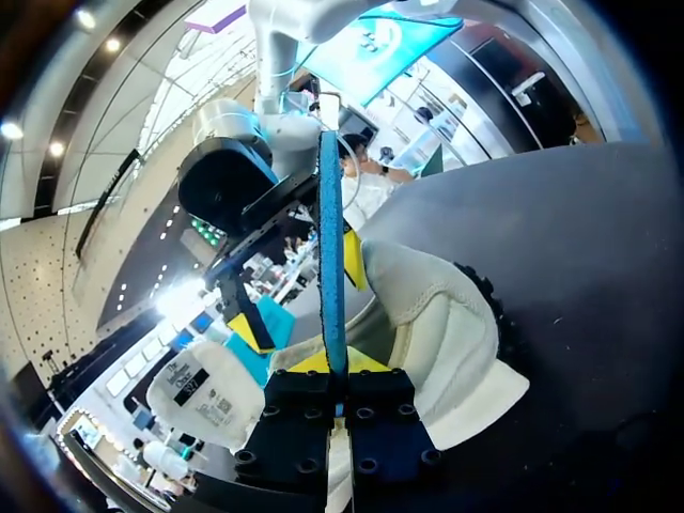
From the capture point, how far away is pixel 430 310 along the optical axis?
99mm

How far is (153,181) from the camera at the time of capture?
398.7 cm

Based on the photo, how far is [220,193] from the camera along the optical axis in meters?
0.155

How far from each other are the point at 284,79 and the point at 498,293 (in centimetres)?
61.6

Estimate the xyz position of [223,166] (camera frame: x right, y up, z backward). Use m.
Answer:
(-0.086, 0.071, -0.141)

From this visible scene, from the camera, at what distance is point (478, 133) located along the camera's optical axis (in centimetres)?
133.7

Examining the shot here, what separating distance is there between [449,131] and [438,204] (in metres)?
2.343

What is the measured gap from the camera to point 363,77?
998 millimetres

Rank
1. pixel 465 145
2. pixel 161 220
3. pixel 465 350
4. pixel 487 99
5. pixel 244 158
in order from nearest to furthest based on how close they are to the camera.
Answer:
pixel 465 350
pixel 244 158
pixel 487 99
pixel 465 145
pixel 161 220

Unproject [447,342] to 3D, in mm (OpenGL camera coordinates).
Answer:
(51, -38, -94)

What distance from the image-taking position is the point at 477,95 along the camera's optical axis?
3.640 feet

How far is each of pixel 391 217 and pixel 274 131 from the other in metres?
0.453

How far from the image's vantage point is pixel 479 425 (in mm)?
82

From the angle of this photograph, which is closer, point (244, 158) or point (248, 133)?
point (244, 158)

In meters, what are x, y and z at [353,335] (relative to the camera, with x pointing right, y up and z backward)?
(0.009, -0.048, -0.142)

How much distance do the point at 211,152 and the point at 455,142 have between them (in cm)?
210.0

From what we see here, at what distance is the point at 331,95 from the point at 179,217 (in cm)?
497.7

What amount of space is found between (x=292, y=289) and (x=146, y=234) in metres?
5.445

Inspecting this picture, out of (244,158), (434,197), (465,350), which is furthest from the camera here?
(434,197)

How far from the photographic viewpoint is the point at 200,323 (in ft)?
16.950

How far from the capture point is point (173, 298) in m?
5.070

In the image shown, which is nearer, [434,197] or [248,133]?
[248,133]

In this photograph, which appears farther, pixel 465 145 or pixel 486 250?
pixel 465 145
